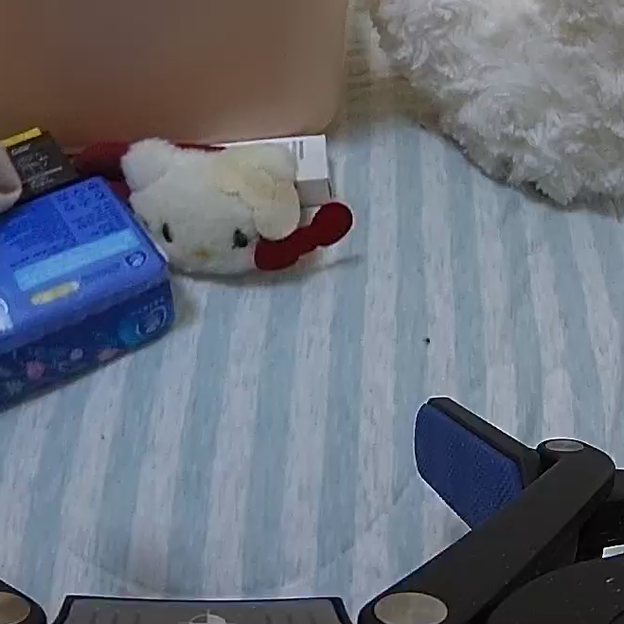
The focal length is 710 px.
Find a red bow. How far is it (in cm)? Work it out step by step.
Pixel: (283, 251)
Endpoints: (254, 263), (350, 213)
Size in pixels = sqrt((350 - 254)^2 + (263 - 213)^2) = 108 px
Actual size ≈ 4.2 cm
Depth = focal length * actual size / size in pixels = 710 * 4.2 / 108 = 27.6 cm
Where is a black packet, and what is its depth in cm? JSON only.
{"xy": [41, 160], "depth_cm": 29.7}
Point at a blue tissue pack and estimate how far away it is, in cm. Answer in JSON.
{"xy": [41, 288], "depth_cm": 23.9}
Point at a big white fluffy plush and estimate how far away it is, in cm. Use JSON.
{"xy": [533, 49], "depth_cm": 26.7}
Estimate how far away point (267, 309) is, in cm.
27.0
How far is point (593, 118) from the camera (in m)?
0.259
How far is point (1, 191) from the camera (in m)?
0.268
